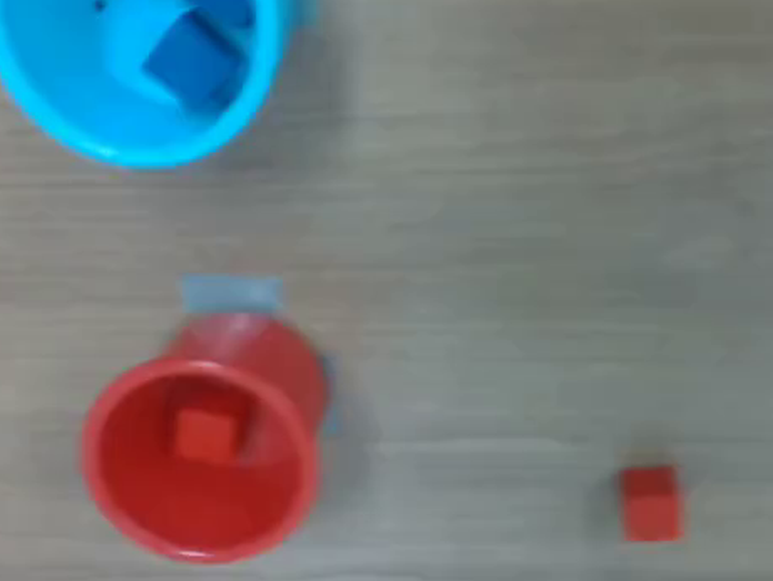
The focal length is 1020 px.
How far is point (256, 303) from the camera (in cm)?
45.9
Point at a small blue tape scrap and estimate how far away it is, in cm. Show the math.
Position in the image: (204, 293)
Endpoints: (181, 294), (283, 294)
Apparent span = 283 - 181 = 102 px
Real span: about 4.6 cm
Distance from the camera = focal length * real span / apparent span = 1020 * 4.6 / 102 = 46.0 cm
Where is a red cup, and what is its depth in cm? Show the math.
Position in the image: (199, 439)
Endpoints: (205, 317), (205, 561)
Apparent span = 561 - 317 = 244 px
Real span: about 10.4 cm
Distance from the camera = focal length * real span / apparent span = 1020 * 10.4 / 244 = 43.5 cm
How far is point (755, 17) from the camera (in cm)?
40.2
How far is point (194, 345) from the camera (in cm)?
41.2
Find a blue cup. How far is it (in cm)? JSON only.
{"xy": [138, 47], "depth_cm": 40.6}
